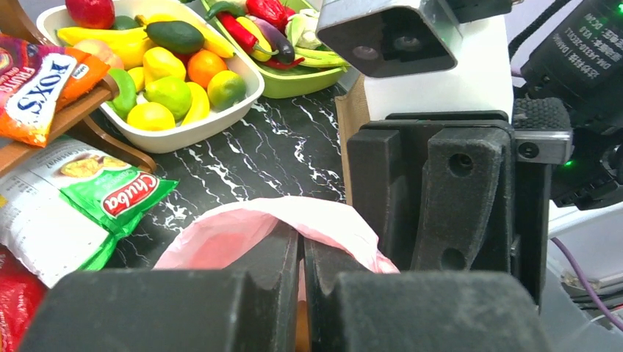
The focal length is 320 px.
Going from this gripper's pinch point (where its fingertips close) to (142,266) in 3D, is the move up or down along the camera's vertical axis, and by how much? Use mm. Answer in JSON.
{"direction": "down", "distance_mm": 102}

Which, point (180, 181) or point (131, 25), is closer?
point (180, 181)

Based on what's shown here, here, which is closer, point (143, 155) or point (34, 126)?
point (34, 126)

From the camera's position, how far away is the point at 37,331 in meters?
0.030

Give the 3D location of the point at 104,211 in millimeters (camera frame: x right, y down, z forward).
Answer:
(-225, 36, 353)

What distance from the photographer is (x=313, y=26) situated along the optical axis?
0.732 m

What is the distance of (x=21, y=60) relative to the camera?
34.1cm

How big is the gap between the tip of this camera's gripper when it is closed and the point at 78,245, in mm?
306

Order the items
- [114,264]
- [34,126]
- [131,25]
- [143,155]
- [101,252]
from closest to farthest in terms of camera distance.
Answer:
[34,126], [101,252], [114,264], [143,155], [131,25]

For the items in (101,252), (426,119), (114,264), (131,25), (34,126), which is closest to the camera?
(426,119)

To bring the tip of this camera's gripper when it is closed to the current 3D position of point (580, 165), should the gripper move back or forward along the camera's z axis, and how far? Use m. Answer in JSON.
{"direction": "forward", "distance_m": 0.036}

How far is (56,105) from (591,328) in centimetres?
91.4

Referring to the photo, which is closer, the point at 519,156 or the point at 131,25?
the point at 519,156

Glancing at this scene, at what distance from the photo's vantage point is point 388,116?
14.0 centimetres

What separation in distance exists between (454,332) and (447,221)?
86 millimetres

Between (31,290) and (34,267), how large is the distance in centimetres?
2.5

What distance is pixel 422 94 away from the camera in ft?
0.419

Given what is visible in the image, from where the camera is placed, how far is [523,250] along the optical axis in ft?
0.409

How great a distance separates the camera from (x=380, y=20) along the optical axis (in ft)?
0.331

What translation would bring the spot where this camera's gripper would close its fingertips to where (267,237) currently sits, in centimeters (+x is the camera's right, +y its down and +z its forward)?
(-1.0, 0.2, -4.4)

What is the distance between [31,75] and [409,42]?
0.404m

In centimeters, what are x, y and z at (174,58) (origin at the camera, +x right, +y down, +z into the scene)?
(-24.1, -22.2, 57.9)

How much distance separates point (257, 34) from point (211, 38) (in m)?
0.116

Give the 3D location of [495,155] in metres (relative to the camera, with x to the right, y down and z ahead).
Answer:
(0.058, -0.007, 0.096)

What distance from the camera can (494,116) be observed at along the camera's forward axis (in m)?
0.114

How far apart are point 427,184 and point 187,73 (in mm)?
623

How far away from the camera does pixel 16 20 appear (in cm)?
35.9
